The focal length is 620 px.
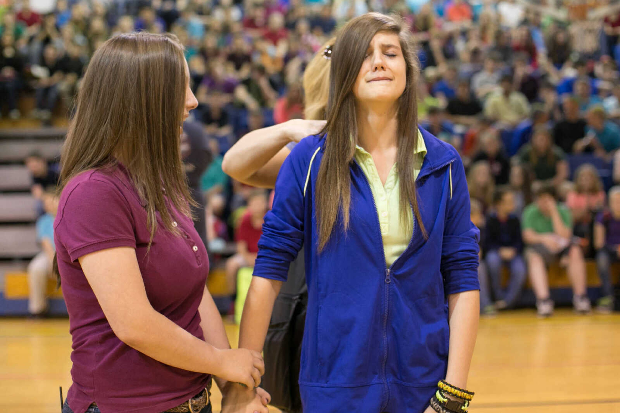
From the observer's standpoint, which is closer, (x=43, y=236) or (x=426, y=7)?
(x=43, y=236)

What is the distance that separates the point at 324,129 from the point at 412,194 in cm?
28

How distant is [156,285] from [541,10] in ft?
46.4

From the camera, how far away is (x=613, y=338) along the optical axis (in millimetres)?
4887

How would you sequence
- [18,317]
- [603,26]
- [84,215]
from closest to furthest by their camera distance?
[84,215]
[18,317]
[603,26]

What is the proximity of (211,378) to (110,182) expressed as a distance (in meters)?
0.53

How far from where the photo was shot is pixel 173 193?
55.2 inches

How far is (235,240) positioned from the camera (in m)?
6.78

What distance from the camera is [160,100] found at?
1.33 m

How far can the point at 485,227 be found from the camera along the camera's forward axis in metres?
6.22

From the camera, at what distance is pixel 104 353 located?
1268 millimetres

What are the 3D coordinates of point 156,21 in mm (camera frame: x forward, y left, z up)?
(12195, 2996, 3625)

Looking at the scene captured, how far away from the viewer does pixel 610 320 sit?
18.3 feet

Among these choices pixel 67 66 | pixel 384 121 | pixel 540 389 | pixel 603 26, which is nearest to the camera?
pixel 384 121

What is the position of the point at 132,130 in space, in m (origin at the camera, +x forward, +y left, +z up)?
(1.31, 0.37, 0.16)

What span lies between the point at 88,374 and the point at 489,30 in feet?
41.2

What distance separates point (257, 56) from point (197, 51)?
110 centimetres

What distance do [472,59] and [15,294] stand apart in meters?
8.43

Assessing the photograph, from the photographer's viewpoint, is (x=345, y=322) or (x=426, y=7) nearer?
(x=345, y=322)

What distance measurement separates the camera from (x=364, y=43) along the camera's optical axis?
146 cm

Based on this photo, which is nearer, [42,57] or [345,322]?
[345,322]

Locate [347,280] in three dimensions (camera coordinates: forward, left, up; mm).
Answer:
(1410, -85, -167)

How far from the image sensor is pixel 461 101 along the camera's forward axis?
930 centimetres
